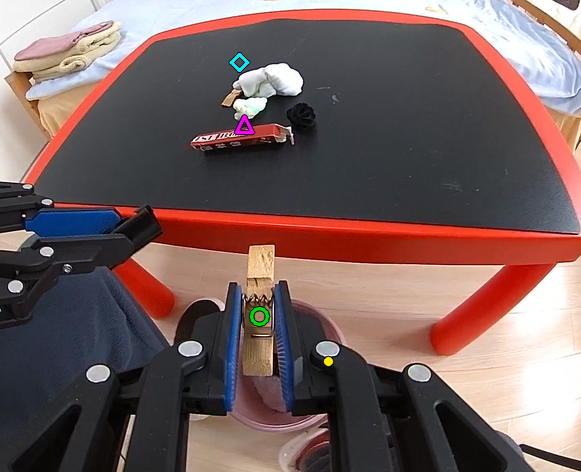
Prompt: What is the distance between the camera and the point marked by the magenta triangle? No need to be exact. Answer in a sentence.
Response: The distance from the camera to the point marked by the magenta triangle is 29cm.

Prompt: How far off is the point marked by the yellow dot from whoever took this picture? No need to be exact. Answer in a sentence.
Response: In camera coordinates, the point marked by the yellow dot has a depth of 8cm.

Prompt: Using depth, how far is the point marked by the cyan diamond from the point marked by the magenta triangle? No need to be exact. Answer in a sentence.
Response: The point marked by the magenta triangle lies at a distance from the point marked by the cyan diamond of about 16cm.

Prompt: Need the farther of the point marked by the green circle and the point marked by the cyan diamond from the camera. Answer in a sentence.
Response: Of the point marked by the green circle and the point marked by the cyan diamond, the camera is farther from the point marked by the cyan diamond.

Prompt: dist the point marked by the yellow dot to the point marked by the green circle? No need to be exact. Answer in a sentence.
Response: The distance separating the point marked by the yellow dot and the point marked by the green circle is roughly 5cm.

